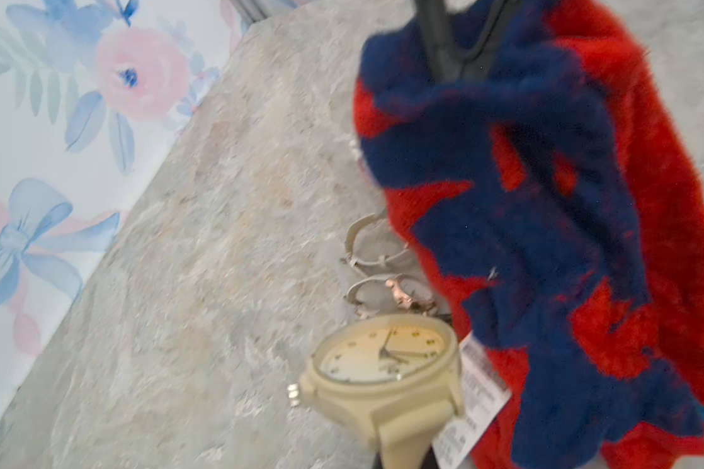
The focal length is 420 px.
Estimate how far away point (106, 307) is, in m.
0.462
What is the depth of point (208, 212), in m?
0.471
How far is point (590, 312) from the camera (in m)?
0.147
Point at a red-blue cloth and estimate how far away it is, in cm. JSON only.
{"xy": [534, 172], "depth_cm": 14.2}
